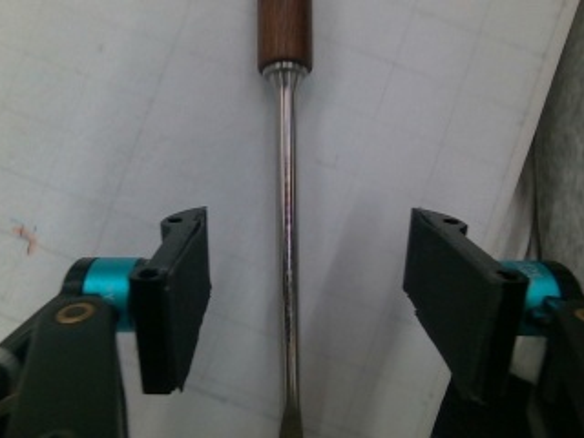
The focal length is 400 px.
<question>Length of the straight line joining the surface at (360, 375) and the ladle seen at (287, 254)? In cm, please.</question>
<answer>Around 4.6 centimeters</answer>
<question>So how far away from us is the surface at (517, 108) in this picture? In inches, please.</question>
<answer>Around 5.3 inches</answer>
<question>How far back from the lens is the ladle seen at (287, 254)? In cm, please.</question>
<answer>Around 12.6 centimeters</answer>
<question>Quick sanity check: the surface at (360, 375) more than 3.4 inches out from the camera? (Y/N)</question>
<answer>Y</answer>
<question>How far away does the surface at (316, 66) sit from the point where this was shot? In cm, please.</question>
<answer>Around 13.3 centimeters</answer>
